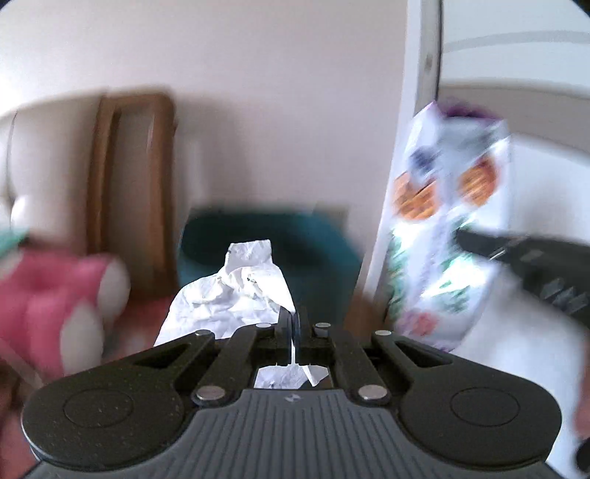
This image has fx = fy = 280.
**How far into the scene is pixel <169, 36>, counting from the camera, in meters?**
0.443

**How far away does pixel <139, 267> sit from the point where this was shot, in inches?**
21.6

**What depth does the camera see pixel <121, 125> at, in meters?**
0.439

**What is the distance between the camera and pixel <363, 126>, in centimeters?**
62.9

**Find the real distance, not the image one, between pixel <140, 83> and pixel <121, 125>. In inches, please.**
5.0

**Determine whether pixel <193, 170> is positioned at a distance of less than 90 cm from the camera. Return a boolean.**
true

